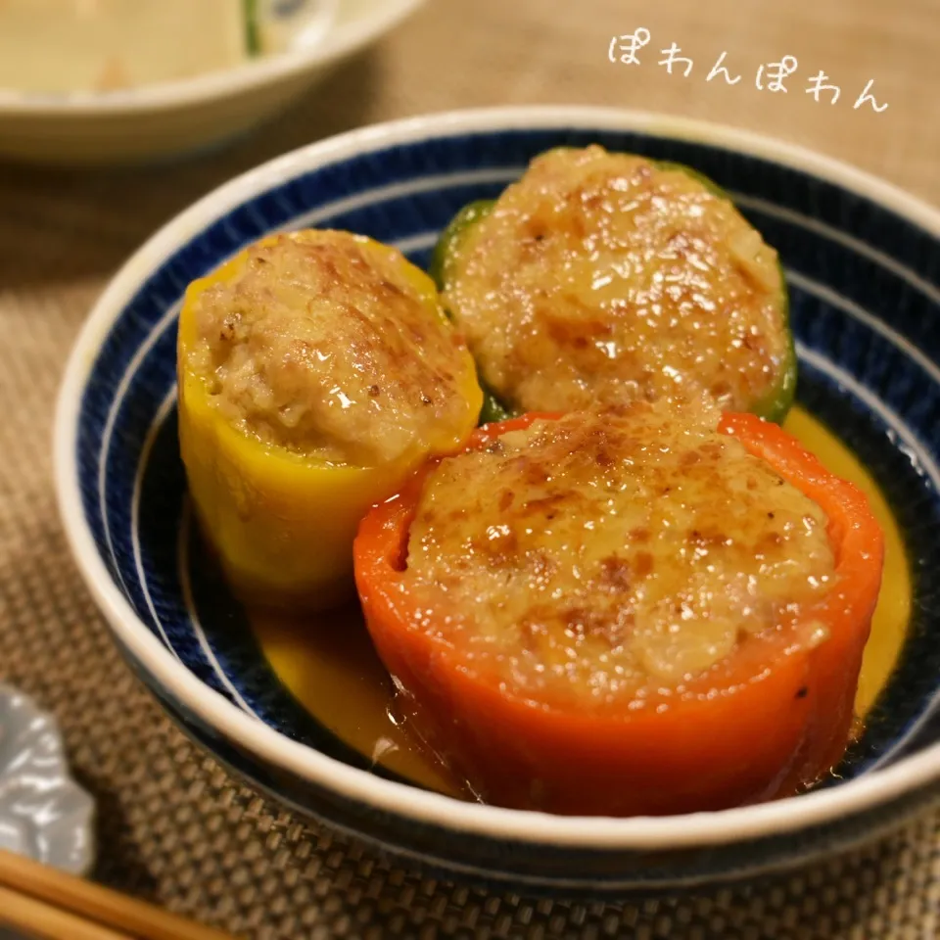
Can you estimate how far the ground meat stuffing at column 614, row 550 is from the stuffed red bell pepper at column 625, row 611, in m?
0.010 m
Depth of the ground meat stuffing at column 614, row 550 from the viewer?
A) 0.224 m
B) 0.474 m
A) 0.224 m
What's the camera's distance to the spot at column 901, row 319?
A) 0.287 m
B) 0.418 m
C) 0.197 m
A) 0.287 m
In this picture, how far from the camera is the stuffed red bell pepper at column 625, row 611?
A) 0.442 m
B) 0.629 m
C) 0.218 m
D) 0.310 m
C) 0.218 m
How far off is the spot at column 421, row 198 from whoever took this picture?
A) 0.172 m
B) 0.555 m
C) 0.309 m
C) 0.309 m
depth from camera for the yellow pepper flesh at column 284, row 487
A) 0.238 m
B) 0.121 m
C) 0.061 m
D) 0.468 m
A) 0.238 m
